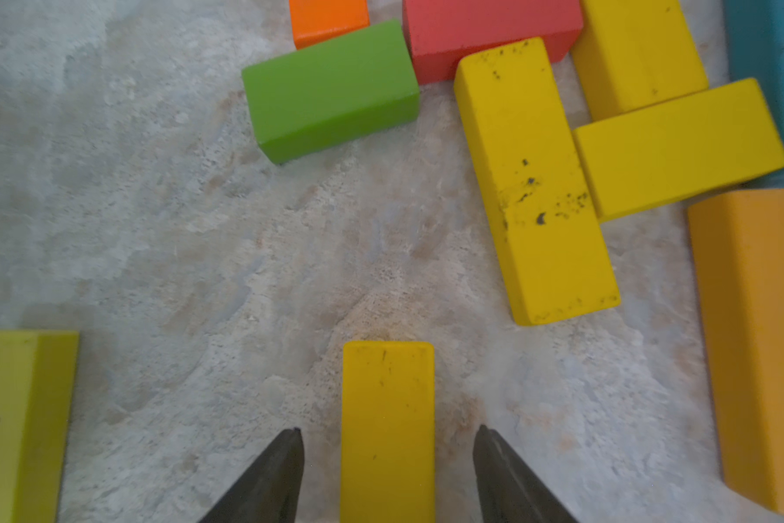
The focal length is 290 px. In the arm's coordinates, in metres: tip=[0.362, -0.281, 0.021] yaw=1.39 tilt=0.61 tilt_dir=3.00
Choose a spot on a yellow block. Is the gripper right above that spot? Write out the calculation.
Yellow block: pixel (388, 384)
Where the gripper would land: (389, 439)
Gap right in the picture ~ 0.000 m
Gap up in the picture ~ 0.017 m
Picture right, in the arm's axes = (cos(yaw), sin(yaw)) = (cos(1.39), sin(1.39)) = (0.180, 0.984)
Picture up, in the arm's axes = (-sin(yaw), cos(yaw)) = (-0.984, 0.180)
Move = gap right * picture right + gap up * picture up = 0.000 * (0.180, 0.984) + 0.017 * (-0.984, 0.180) = (-0.017, 0.003) m
Target = tip + move = (0.362, -0.281) + (-0.017, 0.003) = (0.345, -0.278) m
Length of the move = sqrt((-0.017)**2 + 0.003**2) = 0.017 m
Lined up (within 0.02 m)? 0.017 < 0.02, so yes
